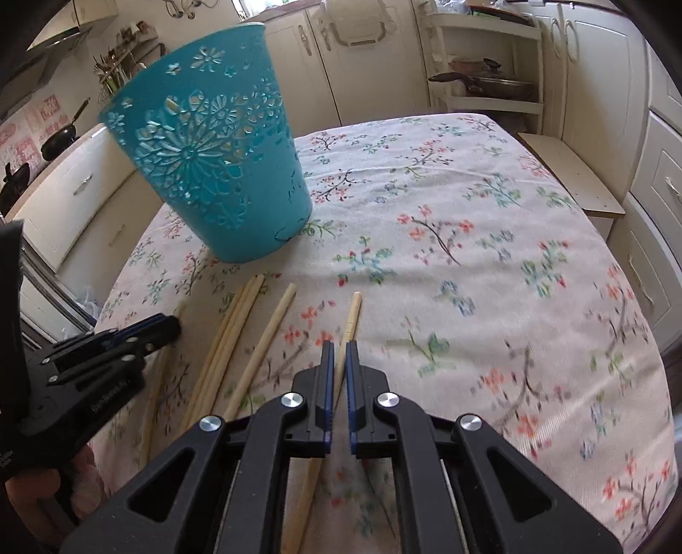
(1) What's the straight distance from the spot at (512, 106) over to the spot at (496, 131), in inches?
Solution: 23.7 inches.
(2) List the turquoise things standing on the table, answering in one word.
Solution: Basket
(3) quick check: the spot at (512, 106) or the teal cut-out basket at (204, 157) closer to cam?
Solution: The teal cut-out basket at (204, 157).
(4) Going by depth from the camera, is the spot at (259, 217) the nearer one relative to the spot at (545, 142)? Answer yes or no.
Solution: Yes.
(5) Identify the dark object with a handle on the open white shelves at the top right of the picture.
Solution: It is a frying pan.
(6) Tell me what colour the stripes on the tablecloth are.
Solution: The tablecloth isn't striped; it has a floral pattern on a pale background.
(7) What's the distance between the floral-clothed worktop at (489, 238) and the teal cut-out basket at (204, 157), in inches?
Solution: 7.2 inches.
